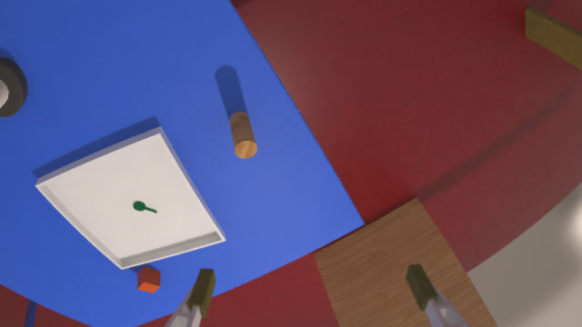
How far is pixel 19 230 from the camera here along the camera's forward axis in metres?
0.46

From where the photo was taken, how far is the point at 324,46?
1104 mm

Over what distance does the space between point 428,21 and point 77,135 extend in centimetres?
131.8

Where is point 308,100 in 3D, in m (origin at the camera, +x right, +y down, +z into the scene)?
(0.074, -0.265, 1.249)

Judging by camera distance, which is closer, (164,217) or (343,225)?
(164,217)

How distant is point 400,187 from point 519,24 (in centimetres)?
125.3

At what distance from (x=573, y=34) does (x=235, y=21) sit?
1.62m

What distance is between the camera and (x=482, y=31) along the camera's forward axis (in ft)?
3.96

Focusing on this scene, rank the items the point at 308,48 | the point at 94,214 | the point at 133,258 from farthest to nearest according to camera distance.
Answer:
the point at 308,48
the point at 133,258
the point at 94,214

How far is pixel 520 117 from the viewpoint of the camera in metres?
1.75

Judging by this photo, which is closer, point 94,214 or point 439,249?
point 94,214

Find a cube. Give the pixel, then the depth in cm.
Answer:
(148, 280), 60.8 cm

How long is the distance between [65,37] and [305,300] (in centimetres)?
277.6

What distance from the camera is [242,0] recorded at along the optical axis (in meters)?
0.91

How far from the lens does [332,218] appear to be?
0.68m

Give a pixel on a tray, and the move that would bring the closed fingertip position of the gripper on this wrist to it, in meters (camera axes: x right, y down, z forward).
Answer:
[125, 183], offset (-0.291, -0.014, 0.339)

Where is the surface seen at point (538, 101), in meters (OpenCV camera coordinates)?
(1.853, -0.466, 1.696)

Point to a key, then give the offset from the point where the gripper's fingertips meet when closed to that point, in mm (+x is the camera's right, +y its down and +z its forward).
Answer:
(142, 207), offset (-280, 32, 379)

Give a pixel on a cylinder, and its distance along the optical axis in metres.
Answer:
[243,135], 0.393 metres

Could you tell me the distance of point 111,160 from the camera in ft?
1.39

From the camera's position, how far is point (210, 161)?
48.4cm
